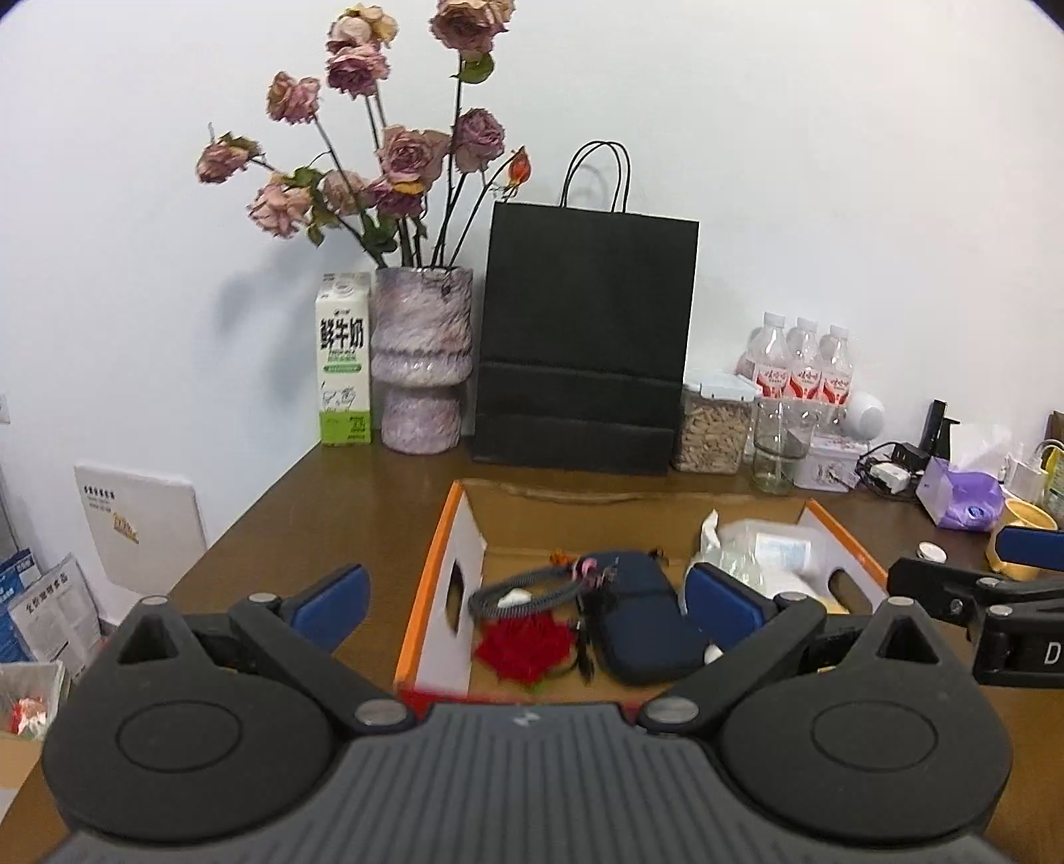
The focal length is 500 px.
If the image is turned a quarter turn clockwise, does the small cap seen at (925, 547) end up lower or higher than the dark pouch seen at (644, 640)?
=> lower
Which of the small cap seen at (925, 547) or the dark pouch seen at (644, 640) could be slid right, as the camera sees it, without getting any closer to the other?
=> the small cap
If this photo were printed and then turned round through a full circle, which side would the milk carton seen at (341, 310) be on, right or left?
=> left
